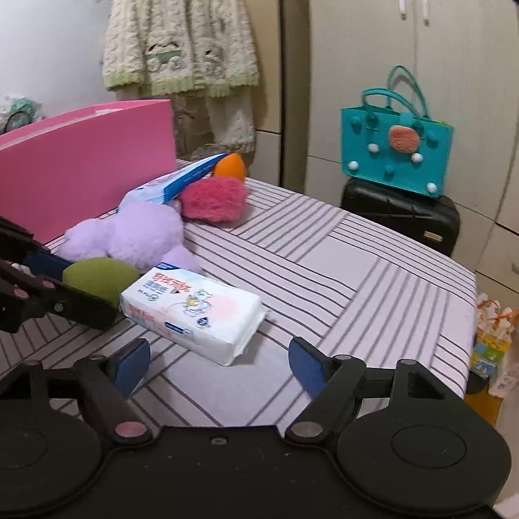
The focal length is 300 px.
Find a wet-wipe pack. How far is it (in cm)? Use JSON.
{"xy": [192, 313], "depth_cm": 16.2}
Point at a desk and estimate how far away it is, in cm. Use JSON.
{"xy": [362, 279], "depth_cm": 21.0}
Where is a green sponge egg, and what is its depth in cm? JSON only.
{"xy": [100, 275], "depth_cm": 17.3}
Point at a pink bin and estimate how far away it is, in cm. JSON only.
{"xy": [63, 167], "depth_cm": 24.9}
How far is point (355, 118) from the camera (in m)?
0.62
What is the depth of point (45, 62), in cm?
95.0
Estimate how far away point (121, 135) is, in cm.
28.3
